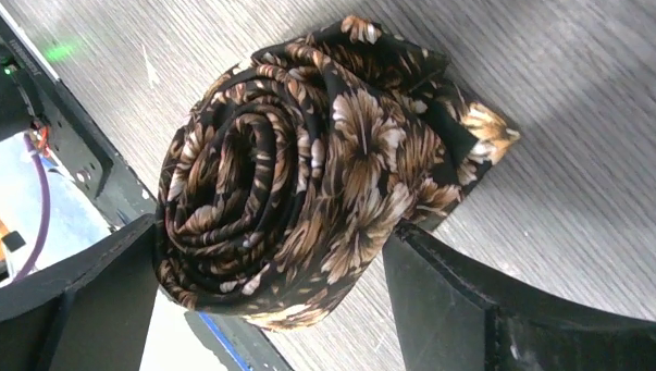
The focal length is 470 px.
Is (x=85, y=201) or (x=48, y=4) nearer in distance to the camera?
(x=48, y=4)

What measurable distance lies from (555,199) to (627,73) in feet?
0.132

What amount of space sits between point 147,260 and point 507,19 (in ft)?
0.367

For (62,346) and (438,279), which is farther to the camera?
(438,279)

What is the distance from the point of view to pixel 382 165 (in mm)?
118

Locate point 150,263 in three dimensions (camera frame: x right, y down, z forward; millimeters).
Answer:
(-49, 22, 127)

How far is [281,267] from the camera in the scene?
10.7cm

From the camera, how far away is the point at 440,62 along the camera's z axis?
130 mm

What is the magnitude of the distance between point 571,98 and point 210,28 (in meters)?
0.133

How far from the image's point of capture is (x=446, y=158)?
0.139 meters

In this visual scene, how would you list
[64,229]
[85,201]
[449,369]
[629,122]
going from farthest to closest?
[64,229] > [85,201] > [629,122] > [449,369]

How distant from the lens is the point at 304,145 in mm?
109

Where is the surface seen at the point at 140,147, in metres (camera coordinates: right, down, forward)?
(-0.116, -0.024, 0.282)

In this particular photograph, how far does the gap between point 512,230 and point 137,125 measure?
0.212m

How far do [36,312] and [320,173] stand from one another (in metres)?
0.062

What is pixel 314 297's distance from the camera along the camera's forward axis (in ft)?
0.392

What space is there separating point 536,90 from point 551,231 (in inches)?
1.73

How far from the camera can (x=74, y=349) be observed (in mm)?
81

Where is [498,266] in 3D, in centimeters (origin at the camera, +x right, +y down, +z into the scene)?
(5.6, 2.7, 16.4)

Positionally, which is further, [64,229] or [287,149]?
[64,229]

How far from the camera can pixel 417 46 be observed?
127mm

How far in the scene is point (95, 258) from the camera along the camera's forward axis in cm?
9.8

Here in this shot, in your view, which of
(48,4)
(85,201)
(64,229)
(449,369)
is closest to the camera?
(449,369)
